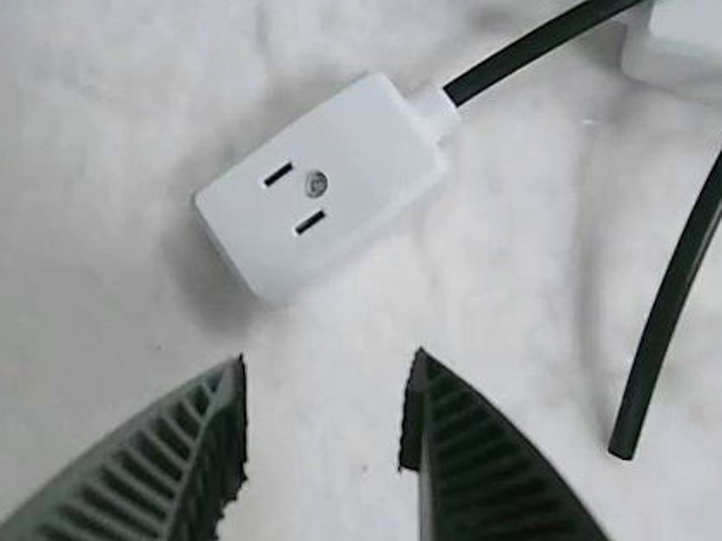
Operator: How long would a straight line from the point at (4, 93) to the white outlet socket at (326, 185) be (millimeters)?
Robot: Approximately 75 millimeters.
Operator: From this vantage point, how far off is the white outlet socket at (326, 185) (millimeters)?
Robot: I'd say 140 millimeters.
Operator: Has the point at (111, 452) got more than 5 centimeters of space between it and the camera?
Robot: Yep.
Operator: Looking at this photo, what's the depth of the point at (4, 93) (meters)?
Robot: Estimated at 0.158 meters.
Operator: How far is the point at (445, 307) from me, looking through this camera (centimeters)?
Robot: Depth: 15.7 centimeters.
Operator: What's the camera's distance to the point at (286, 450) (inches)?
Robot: About 6.2 inches from the camera.
